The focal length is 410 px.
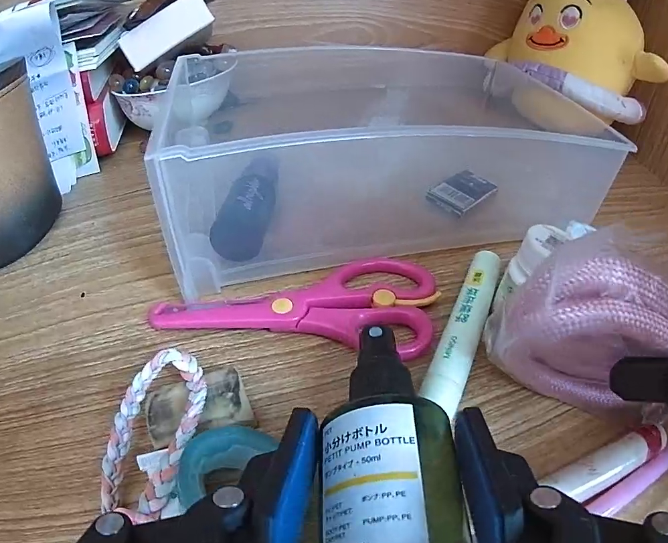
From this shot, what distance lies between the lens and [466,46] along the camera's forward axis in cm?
41.1

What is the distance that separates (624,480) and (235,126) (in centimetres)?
31.8

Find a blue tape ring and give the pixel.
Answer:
(214, 452)

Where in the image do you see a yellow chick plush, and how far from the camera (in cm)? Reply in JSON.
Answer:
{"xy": [575, 44], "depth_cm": 29.1}

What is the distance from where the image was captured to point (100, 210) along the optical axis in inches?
9.68

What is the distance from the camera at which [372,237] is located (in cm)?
19.8

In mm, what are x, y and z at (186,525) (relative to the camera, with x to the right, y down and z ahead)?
(-31, 48, 66)

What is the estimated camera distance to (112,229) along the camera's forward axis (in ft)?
0.753

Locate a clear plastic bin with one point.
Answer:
[388, 171]

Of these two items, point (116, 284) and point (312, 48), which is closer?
point (116, 284)

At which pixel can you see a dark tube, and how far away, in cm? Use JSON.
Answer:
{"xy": [247, 208], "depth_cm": 16.3}

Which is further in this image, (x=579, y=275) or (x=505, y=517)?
(x=579, y=275)

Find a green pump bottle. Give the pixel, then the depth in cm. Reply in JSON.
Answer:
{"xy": [381, 479], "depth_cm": 8.8}

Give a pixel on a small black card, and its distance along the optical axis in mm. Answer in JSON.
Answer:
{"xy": [461, 191], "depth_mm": 190}

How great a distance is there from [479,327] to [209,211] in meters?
0.122

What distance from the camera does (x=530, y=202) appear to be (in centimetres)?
20.9

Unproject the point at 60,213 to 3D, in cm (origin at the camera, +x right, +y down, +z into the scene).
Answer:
(-19.7, -4.7, 24.6)

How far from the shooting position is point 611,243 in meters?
0.119

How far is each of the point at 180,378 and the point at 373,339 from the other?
3.25 inches

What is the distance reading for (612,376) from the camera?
11.9 centimetres

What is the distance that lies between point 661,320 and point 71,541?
222 mm

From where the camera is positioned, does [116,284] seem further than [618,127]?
No

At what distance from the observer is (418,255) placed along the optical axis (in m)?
0.216
